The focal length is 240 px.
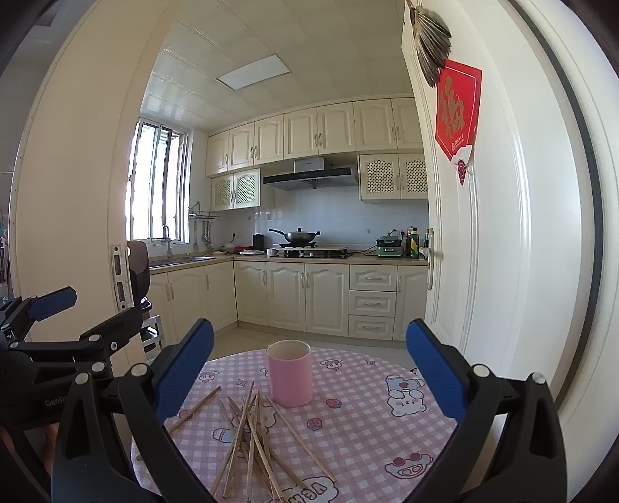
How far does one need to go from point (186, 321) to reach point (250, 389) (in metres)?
1.702

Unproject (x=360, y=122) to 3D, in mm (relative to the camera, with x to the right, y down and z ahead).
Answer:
(481, -1206, 1960)

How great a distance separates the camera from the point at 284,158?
226.7 cm

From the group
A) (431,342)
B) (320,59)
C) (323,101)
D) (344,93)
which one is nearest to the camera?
(431,342)

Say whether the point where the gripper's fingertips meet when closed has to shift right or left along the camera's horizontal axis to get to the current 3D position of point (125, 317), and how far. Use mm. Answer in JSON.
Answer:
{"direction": "left", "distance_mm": 112}

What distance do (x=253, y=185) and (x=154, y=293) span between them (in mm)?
1584

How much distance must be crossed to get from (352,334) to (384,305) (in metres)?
0.397

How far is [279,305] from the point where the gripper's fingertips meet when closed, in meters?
2.197

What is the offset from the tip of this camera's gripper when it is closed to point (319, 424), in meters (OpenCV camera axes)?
(0.016, 0.249, 0.190)

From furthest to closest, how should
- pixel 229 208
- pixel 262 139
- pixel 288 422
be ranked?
pixel 229 208 > pixel 262 139 > pixel 288 422

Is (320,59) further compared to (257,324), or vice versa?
(257,324)

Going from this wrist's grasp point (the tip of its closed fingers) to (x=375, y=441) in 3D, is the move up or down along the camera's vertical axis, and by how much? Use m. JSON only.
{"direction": "down", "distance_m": 0.250}

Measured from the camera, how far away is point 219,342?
6.688ft

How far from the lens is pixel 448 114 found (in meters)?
0.537

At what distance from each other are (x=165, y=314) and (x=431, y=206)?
1.871 m

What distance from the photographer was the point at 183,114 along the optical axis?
6.589ft

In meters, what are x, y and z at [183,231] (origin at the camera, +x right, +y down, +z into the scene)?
(-1.423, -0.236, 2.452)

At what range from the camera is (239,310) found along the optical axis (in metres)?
2.435

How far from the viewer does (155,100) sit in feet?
5.172

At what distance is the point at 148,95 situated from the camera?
1.473 m

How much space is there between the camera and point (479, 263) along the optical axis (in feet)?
1.538

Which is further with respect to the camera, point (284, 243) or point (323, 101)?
point (284, 243)

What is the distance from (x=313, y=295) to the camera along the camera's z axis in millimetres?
2110

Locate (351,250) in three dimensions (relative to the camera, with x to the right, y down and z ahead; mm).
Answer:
(443, -11, 2478)

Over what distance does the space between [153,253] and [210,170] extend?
48.96 inches

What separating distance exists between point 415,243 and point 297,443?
189.8cm
